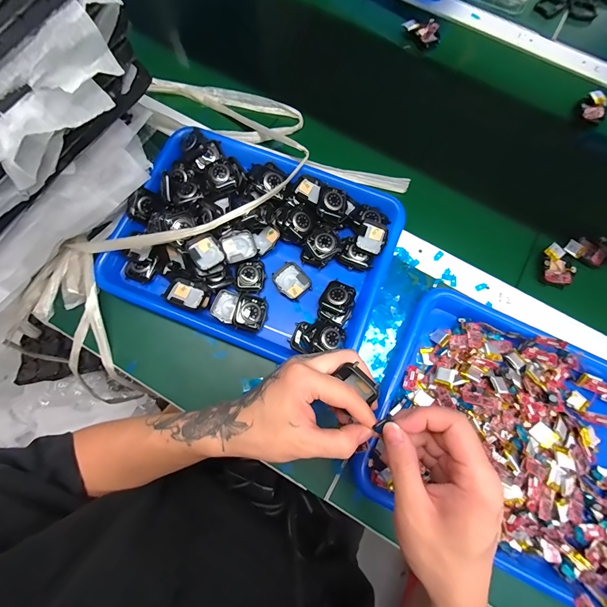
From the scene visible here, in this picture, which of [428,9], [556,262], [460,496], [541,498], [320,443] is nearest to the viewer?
[460,496]

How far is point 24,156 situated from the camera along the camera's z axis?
257mm

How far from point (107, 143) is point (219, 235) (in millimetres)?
149

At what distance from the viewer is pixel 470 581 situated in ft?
0.624

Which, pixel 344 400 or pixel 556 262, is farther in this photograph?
pixel 556 262

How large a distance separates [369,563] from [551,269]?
0.524 meters

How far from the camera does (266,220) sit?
0.383m

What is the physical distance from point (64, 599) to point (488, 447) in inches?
14.41

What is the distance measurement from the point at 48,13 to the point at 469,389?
0.504 meters

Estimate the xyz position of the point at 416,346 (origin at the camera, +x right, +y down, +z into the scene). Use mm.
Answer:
(138, 53, 376)

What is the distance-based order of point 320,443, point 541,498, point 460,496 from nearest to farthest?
1. point 460,496
2. point 320,443
3. point 541,498

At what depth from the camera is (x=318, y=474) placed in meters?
0.347

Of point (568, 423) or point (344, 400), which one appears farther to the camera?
point (568, 423)

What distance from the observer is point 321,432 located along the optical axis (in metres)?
0.231

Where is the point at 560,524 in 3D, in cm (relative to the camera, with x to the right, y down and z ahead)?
(26.9, 23.1, 32.2)

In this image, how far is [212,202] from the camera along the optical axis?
389mm

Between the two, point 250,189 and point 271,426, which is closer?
point 271,426

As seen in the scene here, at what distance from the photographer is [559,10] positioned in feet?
1.677

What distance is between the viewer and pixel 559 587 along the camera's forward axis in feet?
1.009

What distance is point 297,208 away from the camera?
1.269 feet

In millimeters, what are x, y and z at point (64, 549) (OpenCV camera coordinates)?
(-176, 181, 226)

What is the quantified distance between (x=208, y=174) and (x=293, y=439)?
0.340m

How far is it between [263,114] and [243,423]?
438 millimetres
